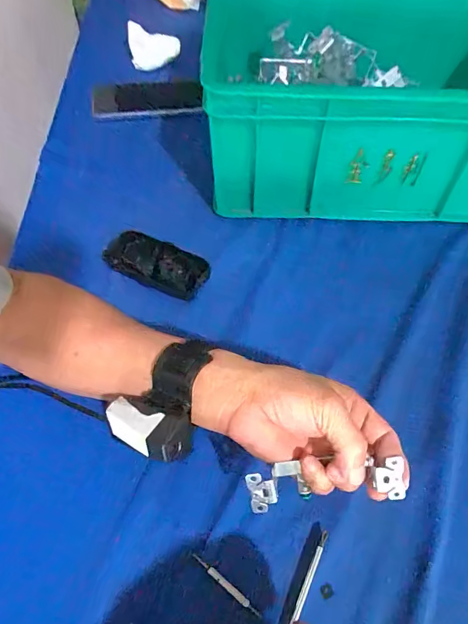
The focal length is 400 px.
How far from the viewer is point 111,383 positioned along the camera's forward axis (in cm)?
32.3

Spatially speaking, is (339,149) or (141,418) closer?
(141,418)

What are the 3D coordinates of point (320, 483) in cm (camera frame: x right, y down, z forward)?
(6.4, 12.6, 26.7)

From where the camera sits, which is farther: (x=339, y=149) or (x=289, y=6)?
(x=289, y=6)

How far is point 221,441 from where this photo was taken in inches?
13.70

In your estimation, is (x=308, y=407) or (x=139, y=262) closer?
(x=308, y=407)

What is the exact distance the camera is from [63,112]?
2.156 feet

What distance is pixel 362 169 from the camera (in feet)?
1.586

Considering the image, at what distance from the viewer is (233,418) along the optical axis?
28.5 centimetres

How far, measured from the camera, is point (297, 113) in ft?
1.415

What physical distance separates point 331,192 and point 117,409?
35.9 cm

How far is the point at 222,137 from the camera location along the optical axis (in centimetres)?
46.4

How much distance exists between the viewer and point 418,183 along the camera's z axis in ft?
1.615

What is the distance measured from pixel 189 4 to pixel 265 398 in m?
0.838

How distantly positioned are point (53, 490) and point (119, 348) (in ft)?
0.578

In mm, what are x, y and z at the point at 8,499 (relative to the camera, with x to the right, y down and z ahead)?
(-219, 187, 372)

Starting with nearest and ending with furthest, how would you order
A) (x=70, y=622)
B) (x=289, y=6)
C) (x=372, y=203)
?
(x=70, y=622) → (x=372, y=203) → (x=289, y=6)

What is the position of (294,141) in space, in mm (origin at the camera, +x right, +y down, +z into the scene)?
(65, -165, 459)

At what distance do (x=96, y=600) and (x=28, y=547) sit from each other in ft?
0.275

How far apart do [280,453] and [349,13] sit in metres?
0.636

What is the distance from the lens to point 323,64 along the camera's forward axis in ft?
1.890

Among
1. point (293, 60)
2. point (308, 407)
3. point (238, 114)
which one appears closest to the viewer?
point (308, 407)

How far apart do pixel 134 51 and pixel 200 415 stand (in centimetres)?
68.4
